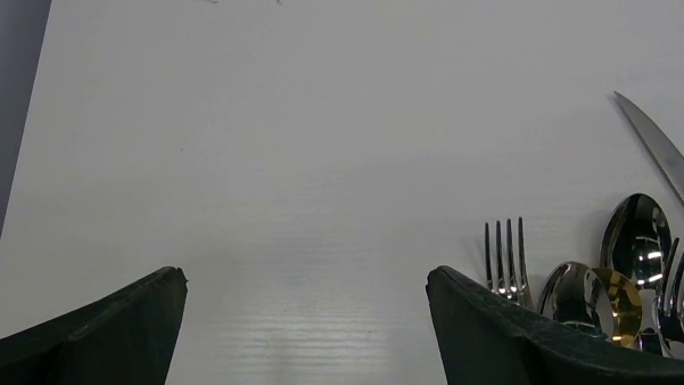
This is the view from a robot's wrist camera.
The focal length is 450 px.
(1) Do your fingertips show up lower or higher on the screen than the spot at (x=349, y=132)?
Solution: In the picture, the fingertips appear lower than the spot at (x=349, y=132).
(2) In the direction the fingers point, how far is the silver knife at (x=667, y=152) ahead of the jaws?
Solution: In the gripper's forward direction, the gap from the tips to the silver knife at (x=667, y=152) measures 5.1 in.
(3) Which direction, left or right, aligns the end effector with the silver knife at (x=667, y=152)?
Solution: From the hand's current position, the silver knife at (x=667, y=152) is to the right.
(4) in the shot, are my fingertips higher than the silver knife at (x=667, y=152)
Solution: No.
